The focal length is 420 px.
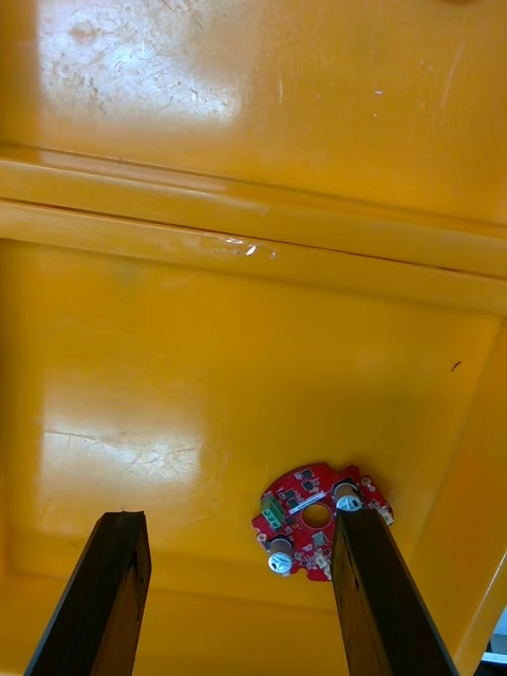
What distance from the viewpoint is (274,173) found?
21.9cm

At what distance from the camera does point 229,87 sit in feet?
0.677

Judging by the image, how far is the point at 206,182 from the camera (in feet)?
0.709

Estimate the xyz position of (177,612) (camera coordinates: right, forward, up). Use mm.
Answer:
(-50, 312, -216)

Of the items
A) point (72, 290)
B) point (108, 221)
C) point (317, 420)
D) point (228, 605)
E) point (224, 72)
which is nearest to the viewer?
point (108, 221)

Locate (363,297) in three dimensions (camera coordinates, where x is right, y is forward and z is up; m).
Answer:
(0.069, 0.239, 0.018)

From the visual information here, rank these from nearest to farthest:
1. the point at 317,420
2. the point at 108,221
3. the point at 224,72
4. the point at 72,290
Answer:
1. the point at 108,221
2. the point at 224,72
3. the point at 72,290
4. the point at 317,420

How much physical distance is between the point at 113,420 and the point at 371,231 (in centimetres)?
19.8

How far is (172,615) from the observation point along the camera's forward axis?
1.014 ft

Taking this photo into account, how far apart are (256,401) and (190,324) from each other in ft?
0.212

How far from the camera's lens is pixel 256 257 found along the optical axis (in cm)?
16.9

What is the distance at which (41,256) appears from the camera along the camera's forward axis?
0.235m

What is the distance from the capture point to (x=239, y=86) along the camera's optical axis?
20.6 cm

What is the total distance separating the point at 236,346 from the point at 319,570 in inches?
6.90

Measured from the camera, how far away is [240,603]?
0.322 metres

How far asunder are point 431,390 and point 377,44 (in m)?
0.193

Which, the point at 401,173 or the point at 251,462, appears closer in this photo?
the point at 401,173

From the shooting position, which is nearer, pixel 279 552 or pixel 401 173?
pixel 401 173

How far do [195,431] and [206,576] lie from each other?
131mm

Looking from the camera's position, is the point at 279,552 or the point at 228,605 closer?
the point at 279,552

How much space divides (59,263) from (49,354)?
5.9cm

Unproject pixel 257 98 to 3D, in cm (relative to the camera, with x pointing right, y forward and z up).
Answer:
(0.7, 20.8, 11.5)

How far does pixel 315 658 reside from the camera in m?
0.300
